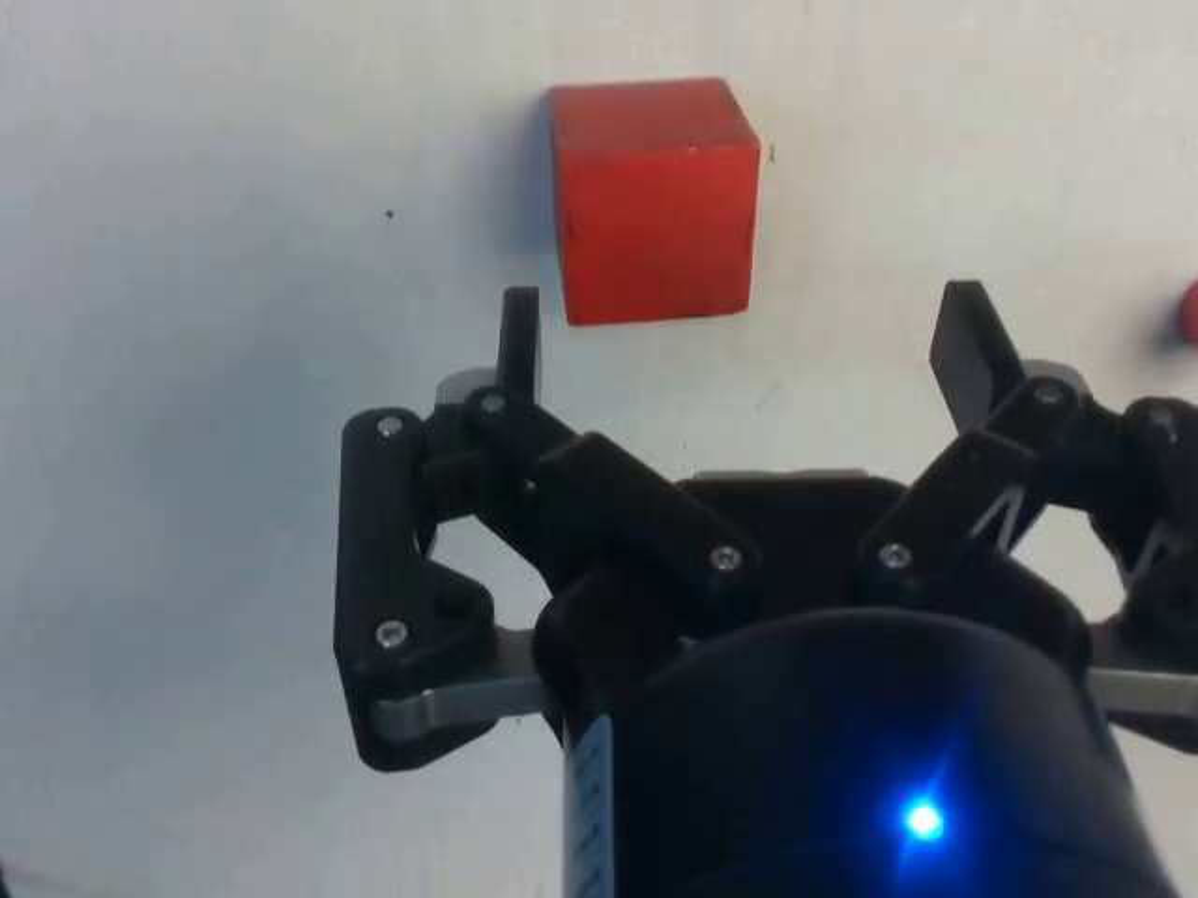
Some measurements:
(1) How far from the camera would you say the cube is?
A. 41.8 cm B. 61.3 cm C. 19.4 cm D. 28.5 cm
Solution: D
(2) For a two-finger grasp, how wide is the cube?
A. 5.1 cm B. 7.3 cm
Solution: A
